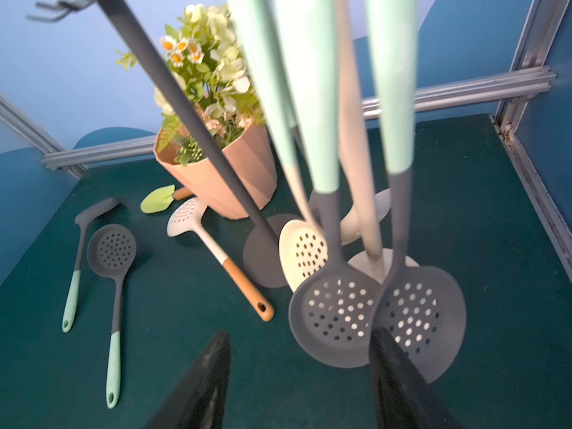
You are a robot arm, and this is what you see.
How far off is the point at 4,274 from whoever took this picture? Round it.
71 cm

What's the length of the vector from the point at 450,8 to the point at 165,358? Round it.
70 cm

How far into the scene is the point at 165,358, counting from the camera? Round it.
46 cm

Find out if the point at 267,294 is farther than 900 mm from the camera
no

